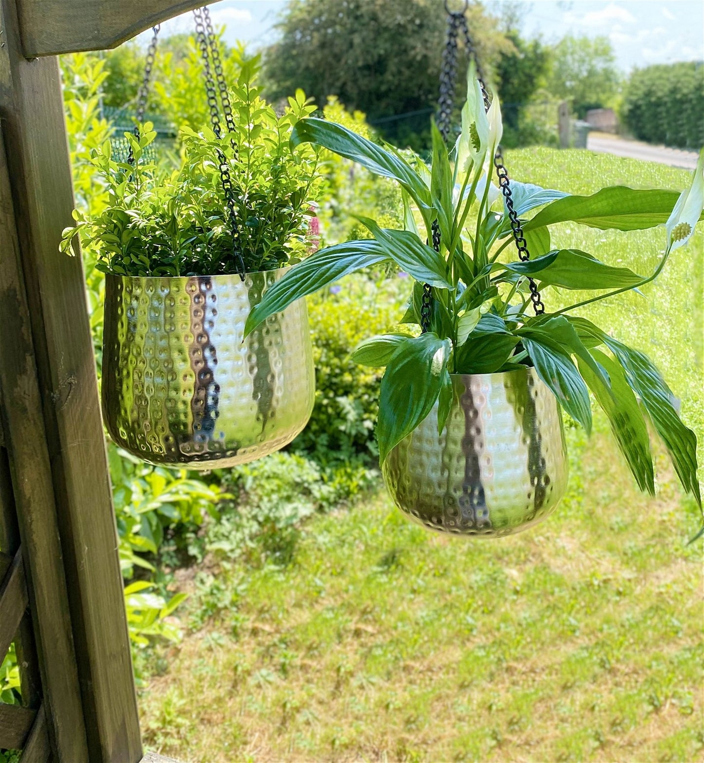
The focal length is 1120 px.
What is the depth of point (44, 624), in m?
1.229
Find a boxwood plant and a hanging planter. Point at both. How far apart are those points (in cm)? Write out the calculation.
Boxwood plant: pixel (197, 197), depth ≈ 111.8 cm
Hanging planter: pixel (207, 283), depth ≈ 105.7 cm
Gap across the image ≈ 9.3 cm
Depth gap = 111.8 - 105.7 = 6.1 cm
Straight-line distance = √(gap across the image² + depth gap²) = √(9.3² + 6.1²) = 11.1 cm
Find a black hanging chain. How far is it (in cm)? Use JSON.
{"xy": [216, 123], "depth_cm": 111.1}
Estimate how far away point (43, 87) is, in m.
1.140
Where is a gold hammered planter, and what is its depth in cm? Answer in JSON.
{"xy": [203, 370], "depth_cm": 106.3}
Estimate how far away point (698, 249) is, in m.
1.306
